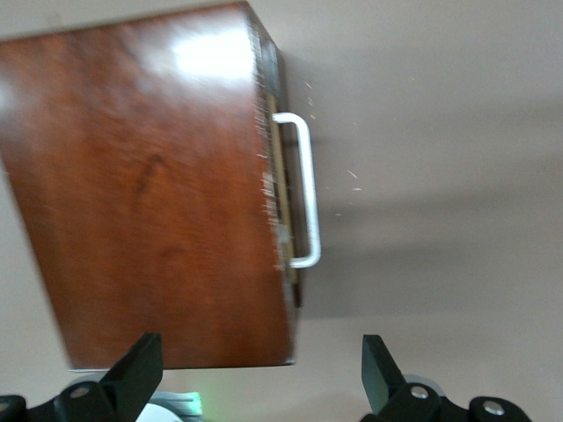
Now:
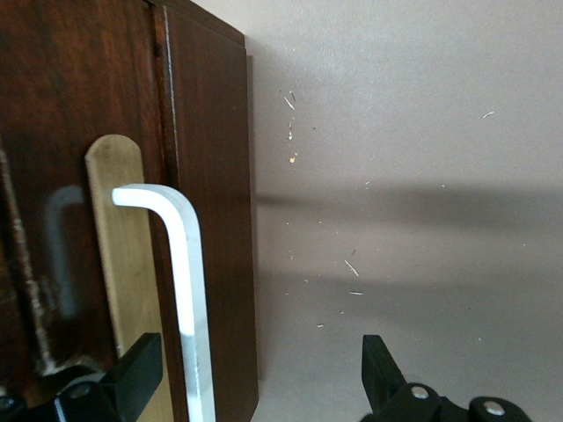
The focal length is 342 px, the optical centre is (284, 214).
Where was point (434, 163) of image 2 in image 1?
[388, 108]
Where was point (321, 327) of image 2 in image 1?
[337, 215]
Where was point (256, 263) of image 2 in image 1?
[295, 182]
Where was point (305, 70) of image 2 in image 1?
[315, 66]
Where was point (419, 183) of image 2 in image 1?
[382, 120]
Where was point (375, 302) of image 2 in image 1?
[367, 193]
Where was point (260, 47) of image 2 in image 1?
[288, 56]
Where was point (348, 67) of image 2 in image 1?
[339, 62]
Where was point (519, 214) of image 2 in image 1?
[433, 129]
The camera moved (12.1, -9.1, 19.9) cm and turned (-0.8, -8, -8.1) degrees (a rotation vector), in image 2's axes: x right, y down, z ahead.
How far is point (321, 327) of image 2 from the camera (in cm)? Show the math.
In image 1: (337, 215)
Lens distortion: small
Corrected for the turn = (337, 215) rotated by (0.8, 8, 8.1) degrees = (387, 221)
Shift in y = 221 - 327 = -106 px
Pixels from centre = 221 - 214 = 7 px
Depth = (focal length * move down - pixels from centre * move ahead) / shift = (342 * (-9.1) - 7 * 19.9) / (-106) = (-3112.2 - 139.3) / (-106) = -3251.5 / (-106) = 30.7 cm
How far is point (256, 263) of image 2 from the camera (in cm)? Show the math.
In image 1: (295, 182)
Lens distortion: small
Corrected for the turn = (295, 182) rotated by (0.8, 8, 8.1) degrees = (348, 182)
Shift in x = 348 - 256 = 92 px
Pixels from centre = 348 - 284 = 64 px
Depth = (focal length * move right - pixels from centre * move ahead) / shift = (342 * 12.1 - 64 * 19.9) / 92 = (4138.2 - 1273.6) / 92 = 2864.6 / 92 = 31.1 cm
